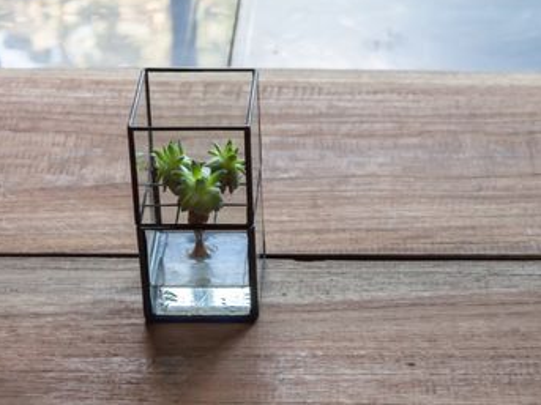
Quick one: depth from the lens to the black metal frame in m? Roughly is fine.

around 1.3 m

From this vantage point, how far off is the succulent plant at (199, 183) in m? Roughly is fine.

around 1.3 m

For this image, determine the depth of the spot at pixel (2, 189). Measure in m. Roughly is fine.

around 1.5 m

